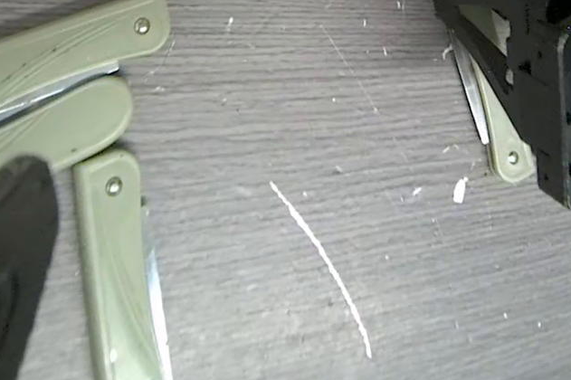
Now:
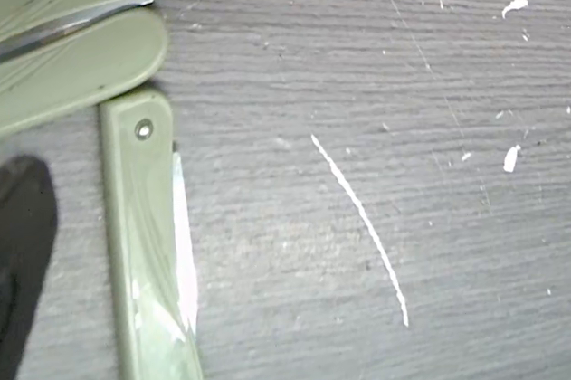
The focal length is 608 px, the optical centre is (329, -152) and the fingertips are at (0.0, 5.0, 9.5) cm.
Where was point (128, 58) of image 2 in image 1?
[98, 122]
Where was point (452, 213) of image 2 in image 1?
[406, 246]
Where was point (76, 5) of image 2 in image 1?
[49, 78]
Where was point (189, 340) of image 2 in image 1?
out of view
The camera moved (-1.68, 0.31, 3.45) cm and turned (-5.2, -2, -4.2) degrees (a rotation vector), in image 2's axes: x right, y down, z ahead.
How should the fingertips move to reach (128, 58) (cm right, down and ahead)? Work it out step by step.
In image 1: (98, 122)
Lens distortion: small, but non-square pixels can throw off triangulation
Depth ≈ 19.1 cm
Right of the camera ≈ -6.3 cm
Down from the camera ≈ 6.2 cm
Offset = (right, down, depth) - fingertips = (-6.3, 6.2, 19.1) - (0.0, 5.0, 9.5) = (-6.3, 1.2, 9.6) cm
Would the fingertips close on that exact spot? no
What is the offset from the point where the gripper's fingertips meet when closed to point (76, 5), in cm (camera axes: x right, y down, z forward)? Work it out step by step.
In image 1: (49, 78)
Lens distortion: small, but non-square pixels can throw off triangulation
Depth ≈ 18.7 cm
Right of the camera ≈ -7.8 cm
Down from the camera ≈ 4.5 cm
Offset = (right, down, depth) - fingertips = (-7.8, 4.5, 18.7) - (0.0, 5.0, 9.5) = (-7.8, -0.5, 9.2) cm
Would the fingertips close on that exact spot? no
